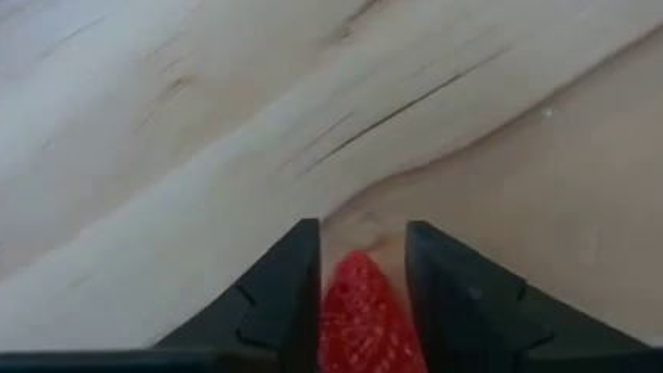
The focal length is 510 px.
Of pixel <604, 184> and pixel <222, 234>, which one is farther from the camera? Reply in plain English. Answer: Of pixel <222, 234> and pixel <604, 184>, the one sitting further away is pixel <222, 234>.
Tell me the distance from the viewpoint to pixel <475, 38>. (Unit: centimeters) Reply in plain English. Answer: Pixel <475, 38> has a depth from the camera of 11.0 cm.
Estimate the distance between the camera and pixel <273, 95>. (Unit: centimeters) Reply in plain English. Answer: Judging by eye, pixel <273, 95> is 12.4 cm from the camera.
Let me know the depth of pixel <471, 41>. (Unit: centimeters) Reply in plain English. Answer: From where the picture was taken, pixel <471, 41> is about 11.0 cm away.
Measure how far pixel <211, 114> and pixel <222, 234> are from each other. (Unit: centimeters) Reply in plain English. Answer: Measured in 3D, the distance from pixel <211, 114> to pixel <222, 234> is 3.1 cm.
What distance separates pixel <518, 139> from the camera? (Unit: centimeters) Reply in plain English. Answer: Pixel <518, 139> lies at roughly 11.0 cm from the camera.
